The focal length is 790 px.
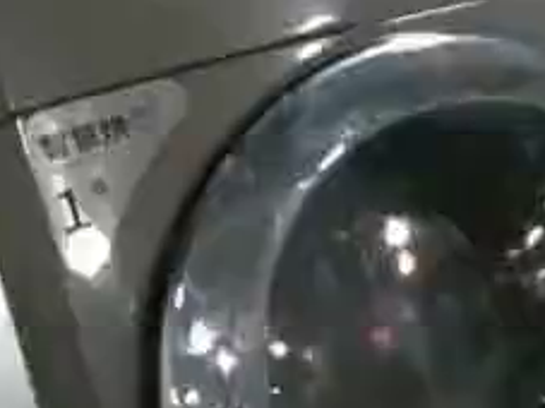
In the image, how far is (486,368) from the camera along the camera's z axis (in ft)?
2.06

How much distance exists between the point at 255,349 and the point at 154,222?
11.9 cm

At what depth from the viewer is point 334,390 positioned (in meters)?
0.60

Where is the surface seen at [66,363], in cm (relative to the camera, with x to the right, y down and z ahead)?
(-14.3, 11.2, 57.0)

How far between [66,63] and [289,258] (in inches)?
8.69

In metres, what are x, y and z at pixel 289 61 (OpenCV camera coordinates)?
(0.015, -0.115, 0.647)

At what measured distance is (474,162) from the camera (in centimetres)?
64.6

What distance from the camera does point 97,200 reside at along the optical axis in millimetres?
582

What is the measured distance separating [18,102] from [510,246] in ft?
1.33

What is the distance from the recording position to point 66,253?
0.57m

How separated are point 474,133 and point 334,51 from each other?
13.2 centimetres

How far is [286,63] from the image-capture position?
64.6 centimetres

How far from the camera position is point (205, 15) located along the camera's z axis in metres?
0.65

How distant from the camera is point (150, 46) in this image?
0.63 m

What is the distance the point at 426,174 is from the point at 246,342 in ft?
0.68

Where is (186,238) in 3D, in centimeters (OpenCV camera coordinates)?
(-6.1, 2.6, 58.1)

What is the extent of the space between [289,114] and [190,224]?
113 millimetres

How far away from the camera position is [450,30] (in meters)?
0.66
